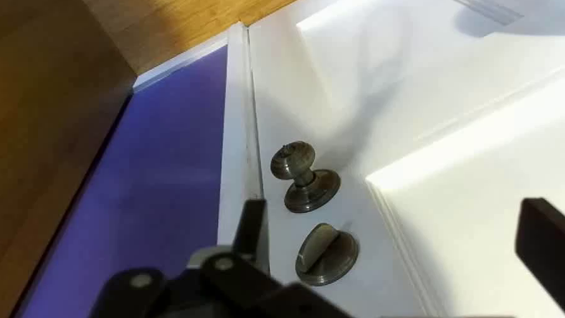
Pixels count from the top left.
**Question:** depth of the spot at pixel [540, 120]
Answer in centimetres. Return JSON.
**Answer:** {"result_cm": 46.7}

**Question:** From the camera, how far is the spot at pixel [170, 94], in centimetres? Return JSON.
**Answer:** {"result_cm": 113.8}

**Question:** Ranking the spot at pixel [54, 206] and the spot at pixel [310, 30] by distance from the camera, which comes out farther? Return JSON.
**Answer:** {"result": "spot at pixel [310, 30]"}

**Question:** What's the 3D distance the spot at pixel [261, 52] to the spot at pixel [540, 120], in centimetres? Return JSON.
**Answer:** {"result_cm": 72.0}

